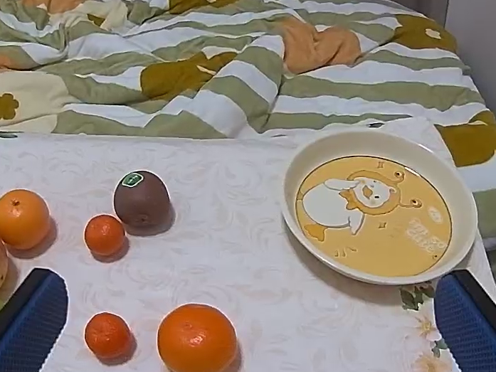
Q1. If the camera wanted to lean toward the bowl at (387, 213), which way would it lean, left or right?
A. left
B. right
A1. B.

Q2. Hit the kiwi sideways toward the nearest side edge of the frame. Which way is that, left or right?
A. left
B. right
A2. A.

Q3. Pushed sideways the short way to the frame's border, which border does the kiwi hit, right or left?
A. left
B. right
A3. A.

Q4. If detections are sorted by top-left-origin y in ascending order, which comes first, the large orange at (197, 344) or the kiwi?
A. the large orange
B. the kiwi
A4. B.

